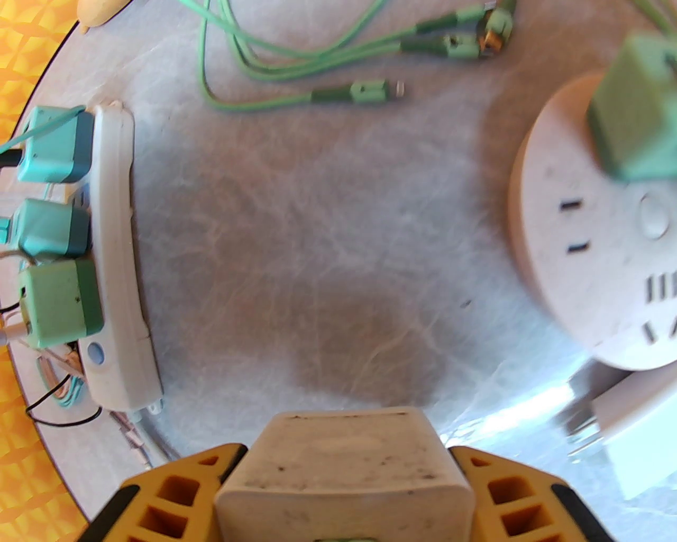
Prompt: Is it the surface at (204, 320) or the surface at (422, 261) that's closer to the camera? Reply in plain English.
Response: When the surface at (204, 320) and the surface at (422, 261) are compared by distance to the camera, the closer is the surface at (422, 261).

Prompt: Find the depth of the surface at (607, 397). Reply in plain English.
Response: The surface at (607, 397) appears at a camera distance of 0.099 m.

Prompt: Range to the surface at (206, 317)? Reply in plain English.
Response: The camera is separated from the surface at (206, 317) by 0.169 m.

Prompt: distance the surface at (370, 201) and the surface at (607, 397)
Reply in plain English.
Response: The distance separating the surface at (370, 201) and the surface at (607, 397) is roughly 0.124 m.

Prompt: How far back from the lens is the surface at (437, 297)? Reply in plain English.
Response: Relative to the camera, the surface at (437, 297) sits at a depth of 0.130 m.

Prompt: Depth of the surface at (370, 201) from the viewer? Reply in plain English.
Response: The z-distance from the camera to the surface at (370, 201) is 0.135 m.

